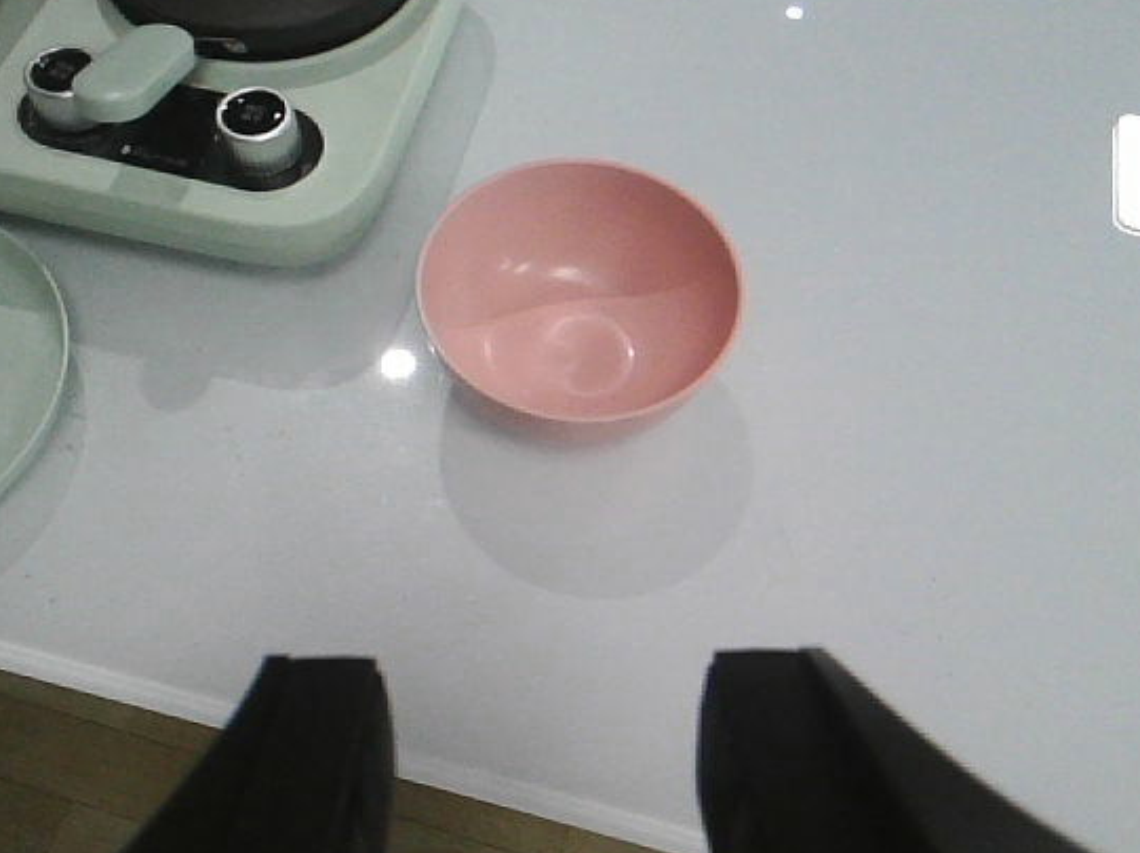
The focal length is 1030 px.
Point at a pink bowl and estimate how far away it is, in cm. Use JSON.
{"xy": [580, 285], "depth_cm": 47.7}
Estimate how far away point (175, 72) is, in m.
0.420
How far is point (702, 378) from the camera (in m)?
0.402
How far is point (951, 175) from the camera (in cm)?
53.2
